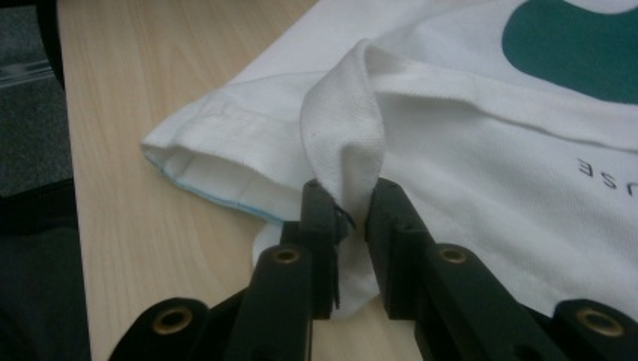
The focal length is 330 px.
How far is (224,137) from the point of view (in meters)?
0.146

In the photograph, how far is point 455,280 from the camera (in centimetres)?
6.2

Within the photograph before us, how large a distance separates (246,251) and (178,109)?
0.097m

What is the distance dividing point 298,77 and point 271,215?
8.3cm

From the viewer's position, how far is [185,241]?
150 millimetres

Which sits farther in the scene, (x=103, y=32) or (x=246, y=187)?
(x=103, y=32)

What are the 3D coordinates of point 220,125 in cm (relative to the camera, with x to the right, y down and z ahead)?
(-4.6, -2.6, 15.3)

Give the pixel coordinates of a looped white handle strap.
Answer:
[342, 128]

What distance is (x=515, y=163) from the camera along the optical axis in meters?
0.161

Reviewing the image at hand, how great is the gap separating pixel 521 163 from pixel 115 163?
20.4 cm

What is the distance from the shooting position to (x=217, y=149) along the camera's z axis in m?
0.139

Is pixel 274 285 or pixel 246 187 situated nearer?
pixel 274 285

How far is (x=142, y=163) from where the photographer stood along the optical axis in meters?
0.168

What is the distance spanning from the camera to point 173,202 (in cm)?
15.9

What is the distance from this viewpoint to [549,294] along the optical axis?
0.120 metres

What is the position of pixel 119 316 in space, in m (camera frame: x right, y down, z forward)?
(-0.082, 0.056, 0.133)

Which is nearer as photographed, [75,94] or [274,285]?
[274,285]

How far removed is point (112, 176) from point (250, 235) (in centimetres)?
7.8
